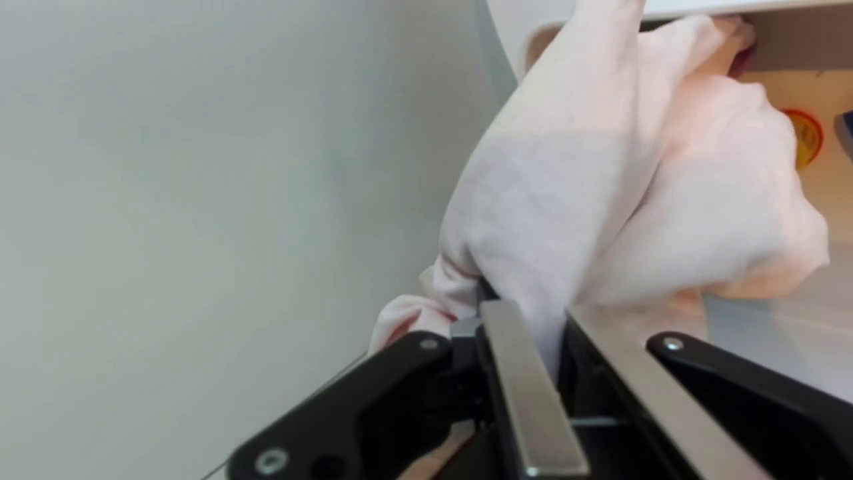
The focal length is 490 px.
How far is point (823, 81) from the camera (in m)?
0.372
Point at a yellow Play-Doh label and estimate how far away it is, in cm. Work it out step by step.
Position in the image: (807, 127)
Opposite edges: (801, 111), (812, 161)
Apparent size = √((812 - 801)² + (161 - 111)²) = 51 px
Real size ≈ 4.1 cm
Depth = focal length × real size / apparent size = 490 × 4.1 / 51 = 39.4 cm
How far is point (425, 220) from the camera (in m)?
0.800
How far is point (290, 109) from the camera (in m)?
0.604
